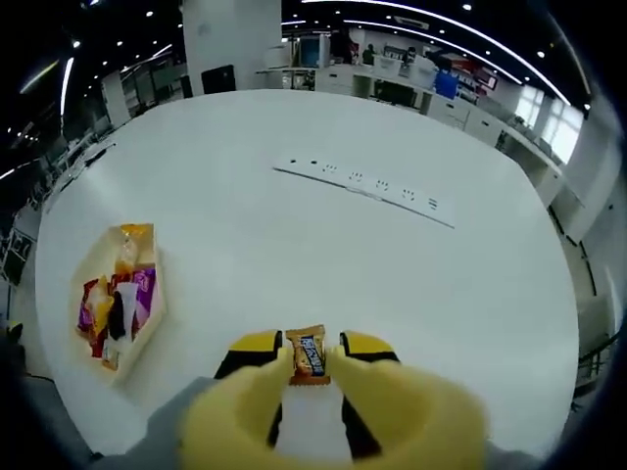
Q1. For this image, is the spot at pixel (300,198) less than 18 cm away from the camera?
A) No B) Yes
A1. A

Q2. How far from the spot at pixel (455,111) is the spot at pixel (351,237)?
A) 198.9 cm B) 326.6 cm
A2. A

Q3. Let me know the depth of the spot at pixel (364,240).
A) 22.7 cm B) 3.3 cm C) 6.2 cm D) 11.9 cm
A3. A

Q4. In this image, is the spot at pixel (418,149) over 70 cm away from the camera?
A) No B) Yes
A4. A

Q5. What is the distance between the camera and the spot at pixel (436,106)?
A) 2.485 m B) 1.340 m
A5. B

